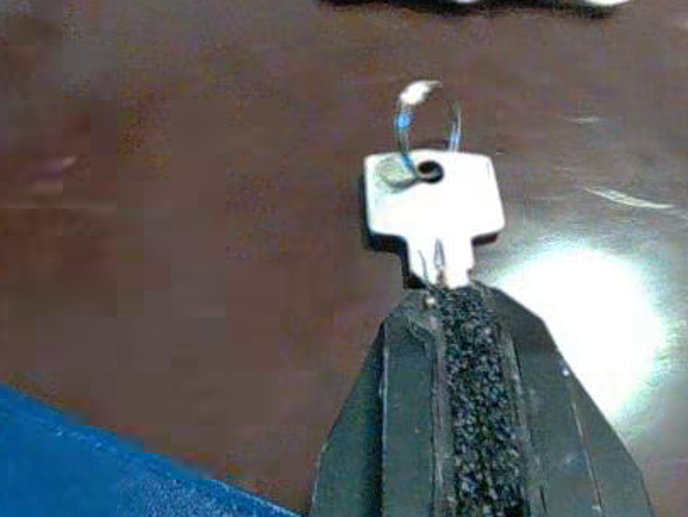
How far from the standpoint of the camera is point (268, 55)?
15.3cm

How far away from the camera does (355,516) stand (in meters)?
0.067

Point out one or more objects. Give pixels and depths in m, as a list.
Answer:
- small silver key (432,197): 0.121 m

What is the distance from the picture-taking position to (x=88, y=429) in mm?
110

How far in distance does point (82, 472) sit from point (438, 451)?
6.0cm

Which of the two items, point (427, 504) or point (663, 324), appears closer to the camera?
point (427, 504)

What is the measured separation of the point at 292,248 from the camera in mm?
128

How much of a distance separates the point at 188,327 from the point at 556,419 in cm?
6.8

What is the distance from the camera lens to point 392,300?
122 millimetres

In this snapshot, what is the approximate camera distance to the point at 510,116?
140 mm

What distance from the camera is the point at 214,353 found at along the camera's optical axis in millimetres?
118

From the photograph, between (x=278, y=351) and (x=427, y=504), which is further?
(x=278, y=351)

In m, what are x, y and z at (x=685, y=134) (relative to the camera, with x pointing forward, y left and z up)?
(0.137, -0.071, 0.026)

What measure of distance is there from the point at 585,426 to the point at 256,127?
9.3cm

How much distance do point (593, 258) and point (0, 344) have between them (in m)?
0.106

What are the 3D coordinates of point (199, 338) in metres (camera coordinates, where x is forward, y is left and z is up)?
(0.120, 0.025, -0.013)

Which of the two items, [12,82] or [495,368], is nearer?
[495,368]

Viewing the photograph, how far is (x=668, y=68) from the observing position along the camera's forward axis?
14.5 cm
